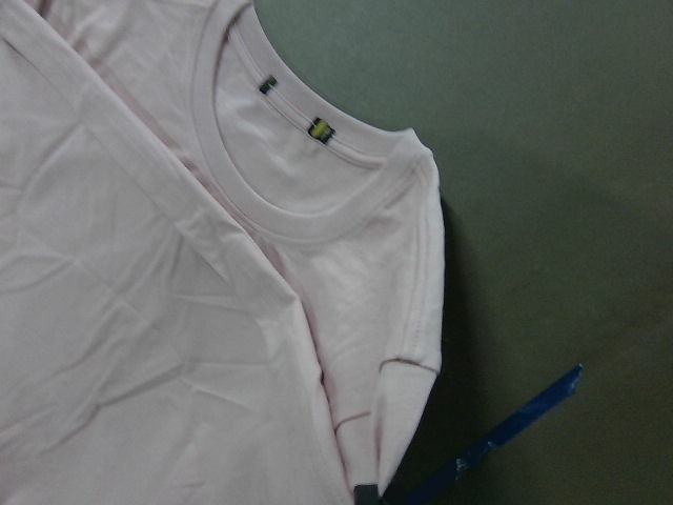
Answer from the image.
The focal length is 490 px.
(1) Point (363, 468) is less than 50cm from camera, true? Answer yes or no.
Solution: Yes
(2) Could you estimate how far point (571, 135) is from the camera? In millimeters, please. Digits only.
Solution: 277
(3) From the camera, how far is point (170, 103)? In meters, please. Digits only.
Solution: 0.338
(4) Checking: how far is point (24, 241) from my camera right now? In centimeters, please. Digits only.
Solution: 35.7
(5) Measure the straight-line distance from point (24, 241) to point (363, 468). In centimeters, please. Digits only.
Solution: 29.7
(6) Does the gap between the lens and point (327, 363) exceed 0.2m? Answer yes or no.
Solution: Yes
